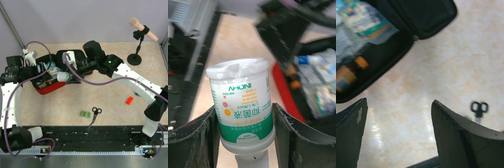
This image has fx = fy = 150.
The small brown bottle at pixel (x=343, y=75) is on the left or the right of the end effector? Use a full sentence.
To line up with the small brown bottle at pixel (x=343, y=75), the gripper must shift left.

How much more must the gripper move forward for its fingers to be level with the small brown bottle at pixel (x=343, y=75)? Use a full sentence.
The axial distance from the jaws to the small brown bottle at pixel (x=343, y=75) is 13.6 cm.

